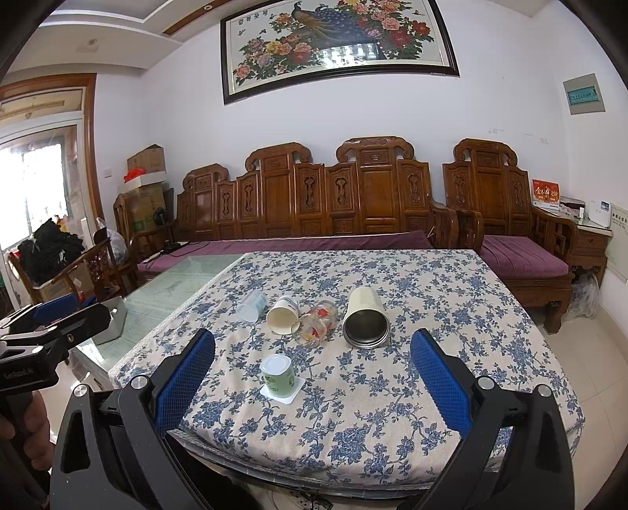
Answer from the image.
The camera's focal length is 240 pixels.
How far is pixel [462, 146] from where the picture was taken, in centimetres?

It's 123.1 cm away.

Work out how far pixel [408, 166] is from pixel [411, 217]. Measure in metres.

Best guess: 0.339 m.

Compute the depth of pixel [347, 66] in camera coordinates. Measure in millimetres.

Around 1271 mm.

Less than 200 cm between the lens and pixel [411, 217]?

Yes

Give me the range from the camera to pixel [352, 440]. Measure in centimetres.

Its depth is about 26.8 cm.

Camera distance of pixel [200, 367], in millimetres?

94 mm or so.

